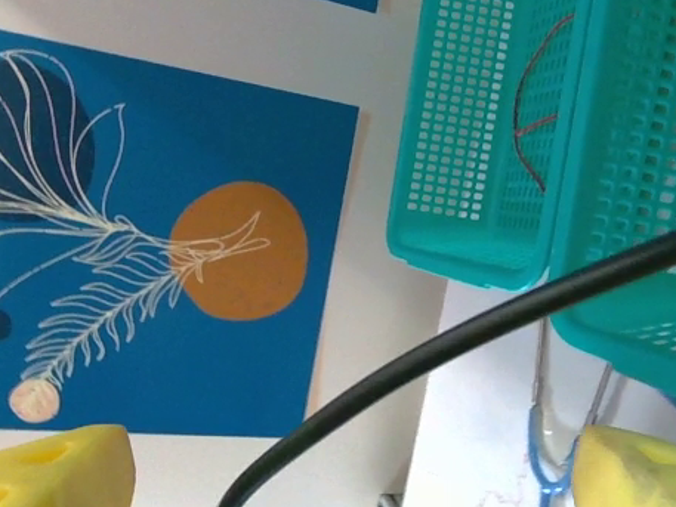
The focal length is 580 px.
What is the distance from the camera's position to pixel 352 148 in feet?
2.25

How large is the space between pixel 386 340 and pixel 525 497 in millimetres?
276

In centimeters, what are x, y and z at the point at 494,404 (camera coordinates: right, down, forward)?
(15.4, 14.8, 57.0)

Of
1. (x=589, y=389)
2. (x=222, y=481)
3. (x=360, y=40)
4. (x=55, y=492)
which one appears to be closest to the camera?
(x=55, y=492)

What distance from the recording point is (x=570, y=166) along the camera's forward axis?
35.2cm

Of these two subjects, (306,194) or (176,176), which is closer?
(176,176)

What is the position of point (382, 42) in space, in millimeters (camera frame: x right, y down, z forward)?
(52, -247, 674)

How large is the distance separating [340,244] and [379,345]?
14.2cm

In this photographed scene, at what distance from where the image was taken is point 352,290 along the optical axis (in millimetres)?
717

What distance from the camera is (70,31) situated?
581 millimetres

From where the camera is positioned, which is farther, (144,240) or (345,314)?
(345,314)

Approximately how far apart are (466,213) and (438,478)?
29.7 centimetres

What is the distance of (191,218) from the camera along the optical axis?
647mm

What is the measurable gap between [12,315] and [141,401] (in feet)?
0.55

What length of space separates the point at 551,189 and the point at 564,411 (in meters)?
0.21

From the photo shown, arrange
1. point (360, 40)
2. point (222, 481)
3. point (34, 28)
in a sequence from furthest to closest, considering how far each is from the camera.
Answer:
1. point (222, 481)
2. point (360, 40)
3. point (34, 28)

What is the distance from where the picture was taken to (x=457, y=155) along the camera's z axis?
0.60m

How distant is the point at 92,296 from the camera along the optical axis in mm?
632

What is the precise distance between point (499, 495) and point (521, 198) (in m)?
0.28

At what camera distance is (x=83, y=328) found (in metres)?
0.64

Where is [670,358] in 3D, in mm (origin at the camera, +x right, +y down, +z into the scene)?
(158, 50, 273)

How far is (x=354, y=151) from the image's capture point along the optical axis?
2.252ft

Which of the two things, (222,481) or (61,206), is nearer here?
(61,206)
